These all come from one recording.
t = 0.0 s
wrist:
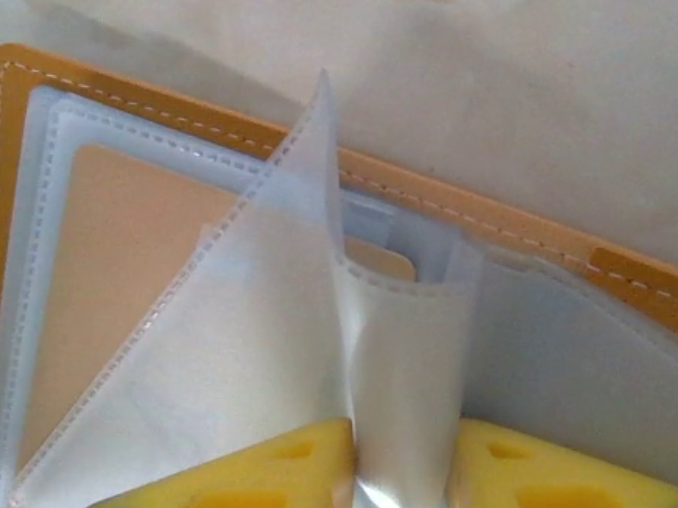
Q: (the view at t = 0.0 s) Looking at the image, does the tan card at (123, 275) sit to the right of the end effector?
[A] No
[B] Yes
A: A
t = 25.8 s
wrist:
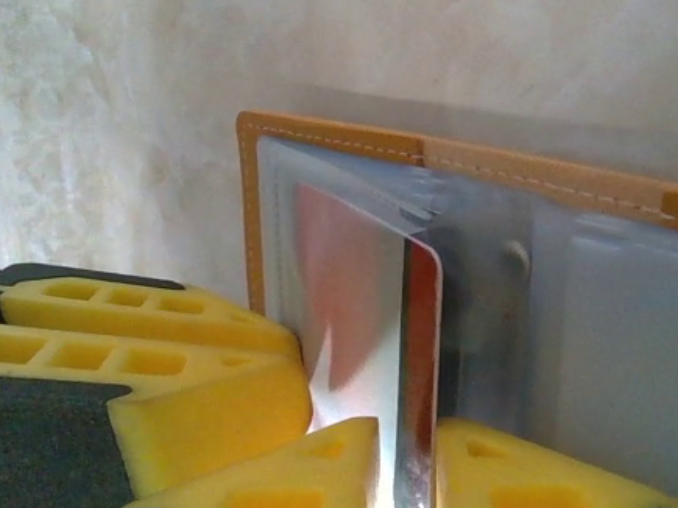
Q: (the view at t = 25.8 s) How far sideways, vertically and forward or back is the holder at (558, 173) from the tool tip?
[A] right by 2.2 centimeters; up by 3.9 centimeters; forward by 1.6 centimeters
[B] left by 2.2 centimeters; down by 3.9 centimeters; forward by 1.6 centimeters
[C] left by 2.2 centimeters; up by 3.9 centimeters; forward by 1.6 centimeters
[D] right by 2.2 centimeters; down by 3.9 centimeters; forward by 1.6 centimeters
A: A
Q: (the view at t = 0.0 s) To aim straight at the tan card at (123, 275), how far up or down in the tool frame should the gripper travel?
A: Up by 1.9 centimeters
